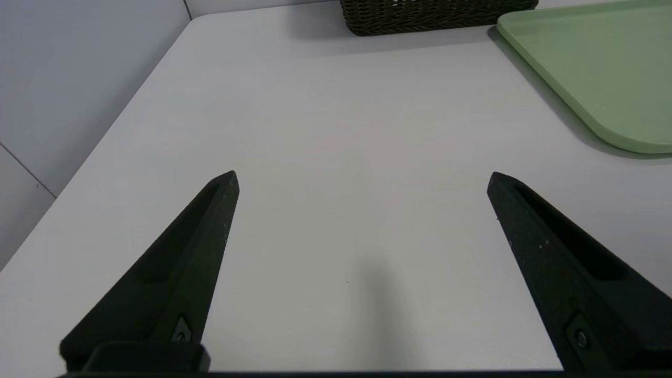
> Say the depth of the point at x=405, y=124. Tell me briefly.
Estimated at 0.295 meters.
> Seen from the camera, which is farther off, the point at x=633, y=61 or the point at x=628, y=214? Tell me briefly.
My answer is the point at x=633, y=61.
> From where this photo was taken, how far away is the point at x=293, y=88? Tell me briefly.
Maybe 0.355 meters.
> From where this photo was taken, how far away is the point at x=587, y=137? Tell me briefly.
The point at x=587, y=137 sits about 0.261 meters away.
